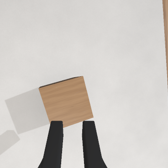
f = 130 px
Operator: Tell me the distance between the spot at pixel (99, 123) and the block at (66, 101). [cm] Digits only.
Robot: 6.1
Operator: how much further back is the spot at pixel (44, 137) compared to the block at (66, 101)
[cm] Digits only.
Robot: 2.8
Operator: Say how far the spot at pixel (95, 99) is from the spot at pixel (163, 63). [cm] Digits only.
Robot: 9.1
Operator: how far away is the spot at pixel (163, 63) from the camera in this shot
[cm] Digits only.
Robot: 16.3
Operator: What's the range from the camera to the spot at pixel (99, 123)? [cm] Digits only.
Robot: 14.1
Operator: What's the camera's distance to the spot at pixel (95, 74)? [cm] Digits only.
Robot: 13.8
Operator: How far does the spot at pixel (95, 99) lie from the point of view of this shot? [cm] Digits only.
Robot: 13.9
